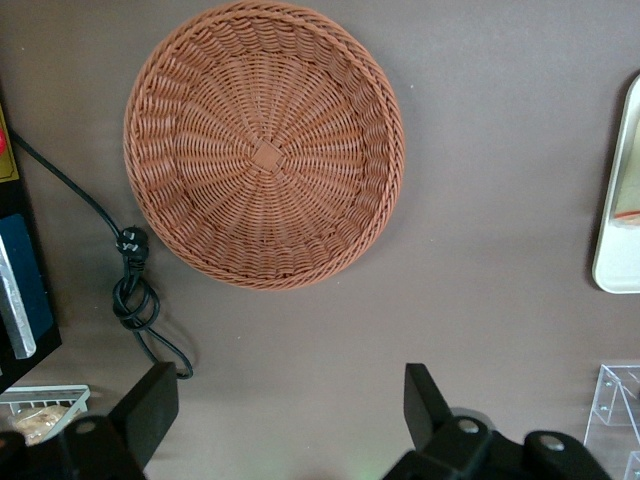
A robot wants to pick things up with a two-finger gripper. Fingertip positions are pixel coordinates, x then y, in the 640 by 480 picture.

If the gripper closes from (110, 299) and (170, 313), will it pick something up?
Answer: Yes

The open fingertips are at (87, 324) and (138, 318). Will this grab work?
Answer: No

